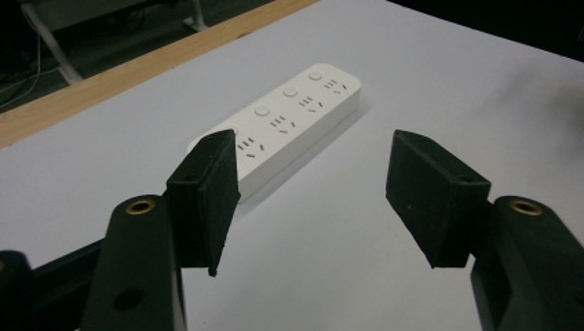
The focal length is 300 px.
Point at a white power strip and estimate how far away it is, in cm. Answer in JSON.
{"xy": [289, 120], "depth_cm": 30.1}
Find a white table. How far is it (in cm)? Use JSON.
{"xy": [427, 76], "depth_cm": 40.2}
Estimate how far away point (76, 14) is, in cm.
145.8
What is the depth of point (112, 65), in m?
1.693
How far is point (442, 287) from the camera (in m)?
0.225
